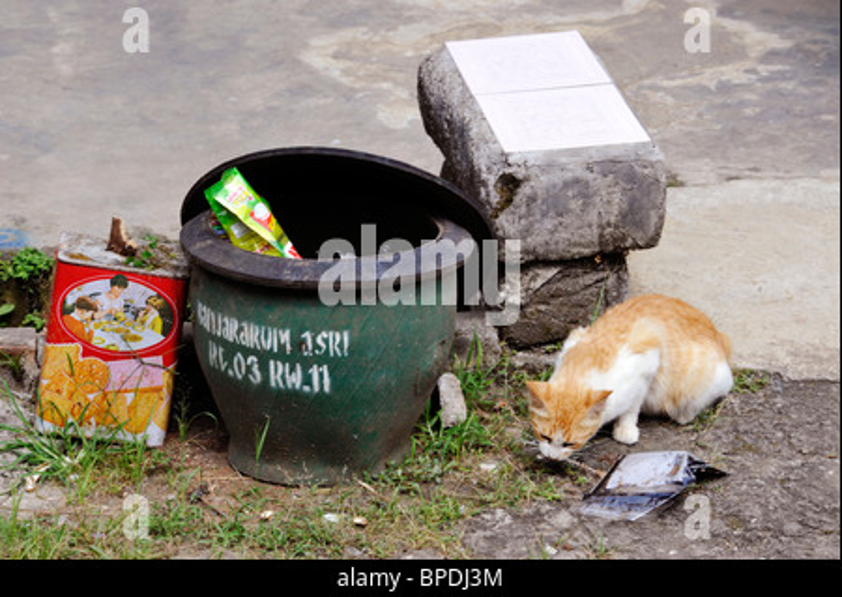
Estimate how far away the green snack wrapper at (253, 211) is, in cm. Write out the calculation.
Edge pixels: (229, 168), (287, 258)
Physical size ≈ 35.1 cm
Apparent size = √((287 − 229)² + (258 − 168)²) = 107 px
Focal length ≈ 1080 px
Distance = focal length × physical size ÷ apparent size = 1080 × 35.1 ÷ 107 = 354.3 cm
